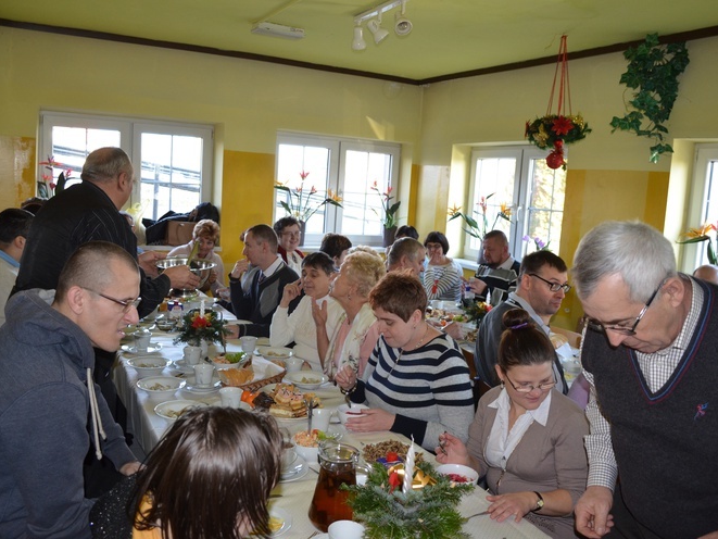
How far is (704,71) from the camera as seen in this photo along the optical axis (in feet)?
16.2

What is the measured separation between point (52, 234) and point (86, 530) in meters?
1.66

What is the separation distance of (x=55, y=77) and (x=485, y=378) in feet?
16.4

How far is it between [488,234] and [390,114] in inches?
100

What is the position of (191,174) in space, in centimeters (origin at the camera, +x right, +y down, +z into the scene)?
(-181, -103, 706)

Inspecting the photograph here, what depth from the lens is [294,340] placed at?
3941mm

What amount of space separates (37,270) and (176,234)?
3816 millimetres

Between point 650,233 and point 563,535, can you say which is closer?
point 650,233

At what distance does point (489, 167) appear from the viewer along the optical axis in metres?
7.41

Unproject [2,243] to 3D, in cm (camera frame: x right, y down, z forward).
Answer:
(-215, -15, 392)

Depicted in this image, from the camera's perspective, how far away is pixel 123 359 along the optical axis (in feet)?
11.3

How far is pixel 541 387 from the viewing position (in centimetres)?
219

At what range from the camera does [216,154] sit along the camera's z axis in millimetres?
7032

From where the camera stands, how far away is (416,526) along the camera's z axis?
1430 millimetres

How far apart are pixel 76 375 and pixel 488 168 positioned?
6.30m

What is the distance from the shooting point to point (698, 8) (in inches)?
170

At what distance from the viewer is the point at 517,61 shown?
6.39m

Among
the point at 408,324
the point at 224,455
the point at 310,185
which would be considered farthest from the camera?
the point at 310,185

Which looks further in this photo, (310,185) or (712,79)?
(310,185)

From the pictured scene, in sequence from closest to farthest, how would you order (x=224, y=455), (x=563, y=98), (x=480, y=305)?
(x=224, y=455)
(x=480, y=305)
(x=563, y=98)

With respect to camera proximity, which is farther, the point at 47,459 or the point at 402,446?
the point at 402,446

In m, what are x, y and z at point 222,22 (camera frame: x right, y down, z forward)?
(-1.15, -2.08, 5.49)

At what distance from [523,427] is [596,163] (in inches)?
164
